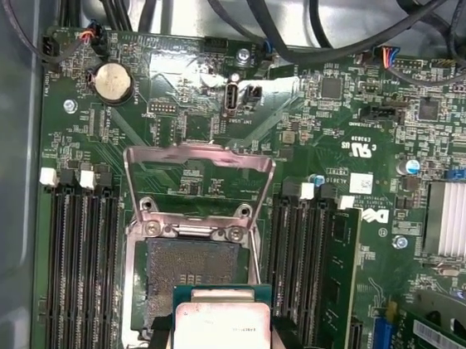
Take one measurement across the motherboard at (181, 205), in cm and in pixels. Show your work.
Physical size: about 22.9 cm
Edges: (38, 205), (446, 205)
Size in the image = 446 - 38 = 408 px
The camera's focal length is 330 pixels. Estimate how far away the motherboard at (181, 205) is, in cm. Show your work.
Depth = focal length * physical size / size in the image = 330 * 22.9 / 408 = 18.5 cm
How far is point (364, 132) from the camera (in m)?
0.189
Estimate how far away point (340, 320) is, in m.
0.168
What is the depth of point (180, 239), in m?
0.185
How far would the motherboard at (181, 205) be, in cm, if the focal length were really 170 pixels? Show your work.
Depth = focal length * physical size / size in the image = 170 * 22.9 / 408 = 9.5 cm
